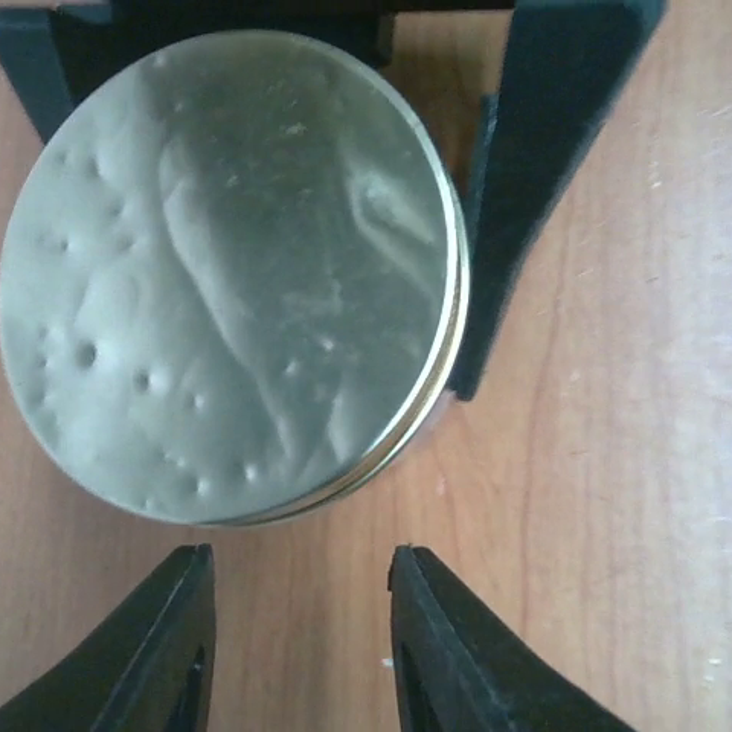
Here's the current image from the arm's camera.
Q1. is the tilted lid on the gripper's right side
Return JSON.
A1. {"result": false}

Q2. How much more forward travel do the fingers need to be level with the tilted lid? (Unit: centimeters) A rough figure will do. Return JSON.
A2. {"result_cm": 2}

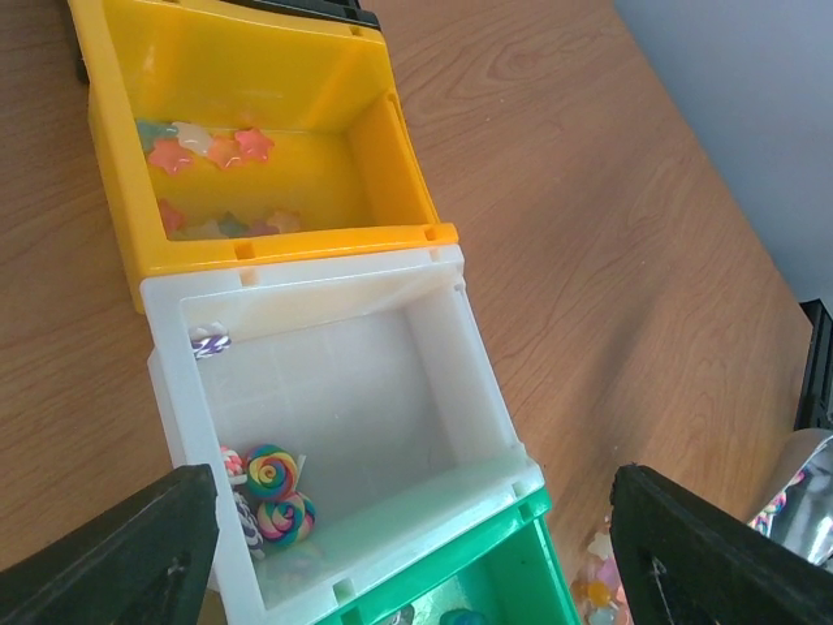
Q3. is the white bin near (x=443, y=391) on the gripper's right side
Return JSON.
A3. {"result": true}

Q4. How much more forward travel do the fingers need to be level with the white bin near (x=443, y=391)? (Unit: centimeters) A rough figure will do. Return JSON.
A4. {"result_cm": 19}

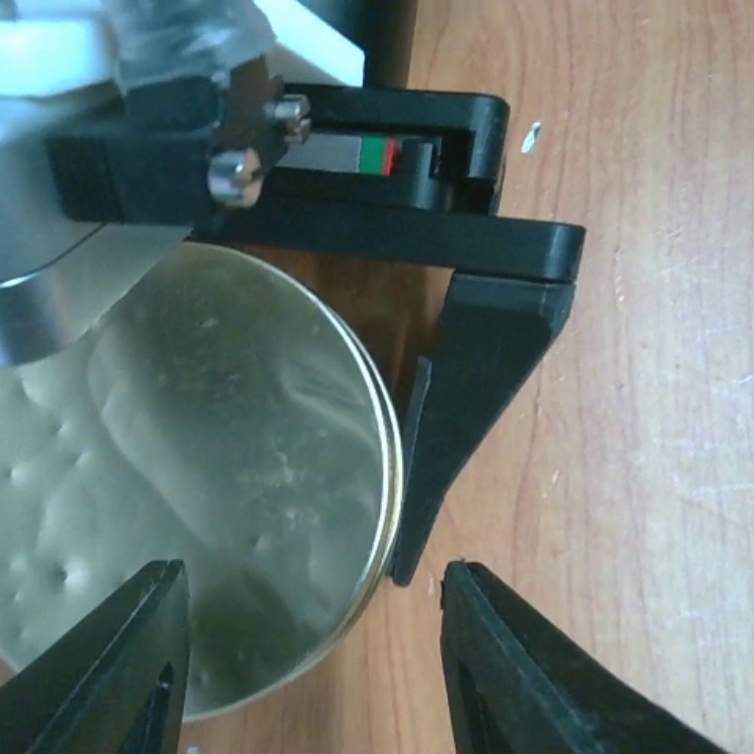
Q5. is the round gold metal lid near (x=164, y=489) on the gripper's right side
Return JSON.
A5. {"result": false}

Q6. How much more forward travel do the fingers need to be level with the round gold metal lid near (x=164, y=489)? (Unit: centimeters) A rough figure will do. Return JSON.
A6. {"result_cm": 2}

